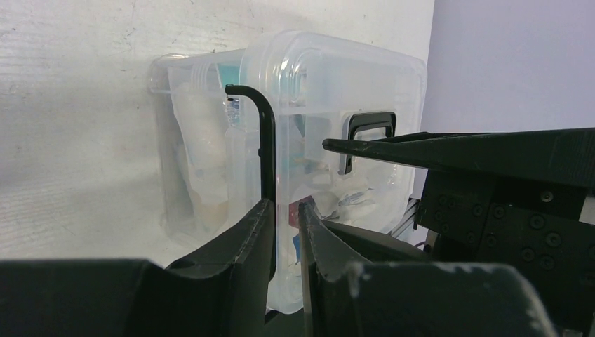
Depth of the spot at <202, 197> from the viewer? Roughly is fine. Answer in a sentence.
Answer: The depth of the spot at <202, 197> is 24cm.
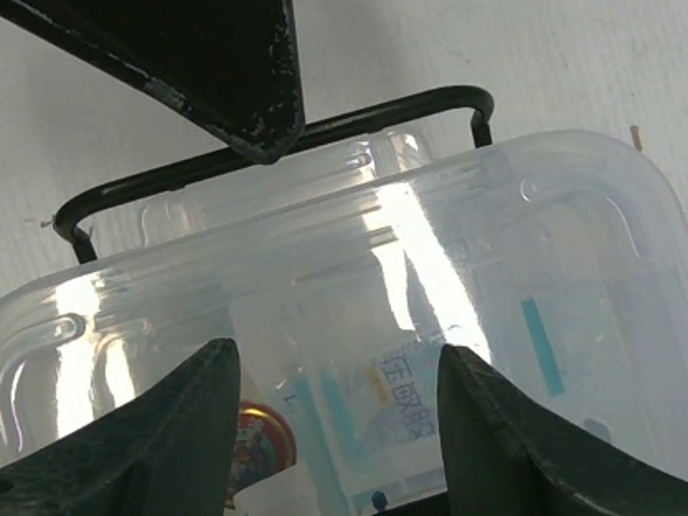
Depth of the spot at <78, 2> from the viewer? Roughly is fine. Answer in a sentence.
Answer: The depth of the spot at <78, 2> is 12cm.
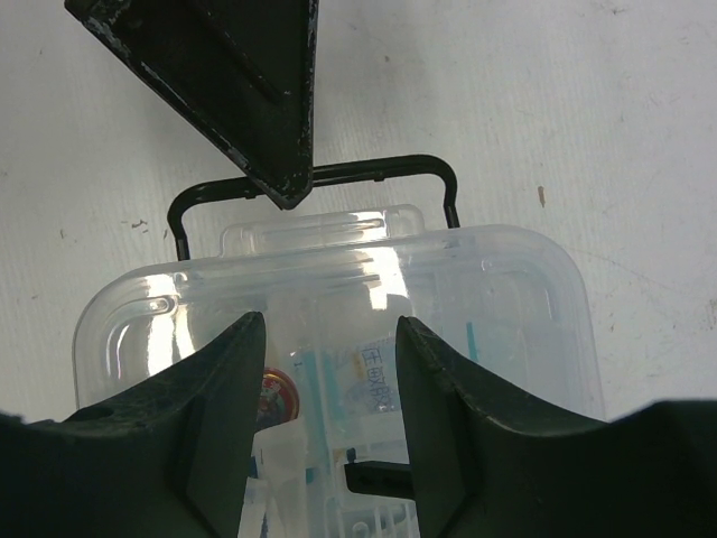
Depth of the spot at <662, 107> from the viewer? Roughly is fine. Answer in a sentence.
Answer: The depth of the spot at <662, 107> is 30cm.
